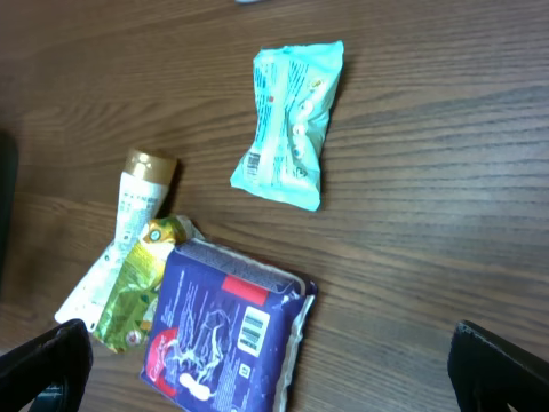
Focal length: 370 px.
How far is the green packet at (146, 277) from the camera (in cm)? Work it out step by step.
True size ≈ 13.7 cm
Edges: (108, 347), (180, 217)
Size in pixels = √((180 - 108)² + (347 - 217)²) = 149 px
Depth = focal length · true size / size in pixels = 370 · 13.7 / 149 = 34.0 cm
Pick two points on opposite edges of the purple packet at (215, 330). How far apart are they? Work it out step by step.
True size ≈ 12.2 cm
Edges: (156, 315), (296, 352)
Size in pixels = √((296 - 156)² + (352 - 315)²) = 145 px
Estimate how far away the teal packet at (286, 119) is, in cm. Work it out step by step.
True size ≈ 12.4 cm
Edges: (273, 199), (299, 46)
Size in pixels = √((299 - 273)² + (199 - 46)²) = 155 px
Depth = focal length · true size / size in pixels = 370 · 12.4 / 155 = 29.6 cm
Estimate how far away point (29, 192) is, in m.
0.527
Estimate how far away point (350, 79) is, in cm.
30.3
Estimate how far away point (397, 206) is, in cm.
28.0
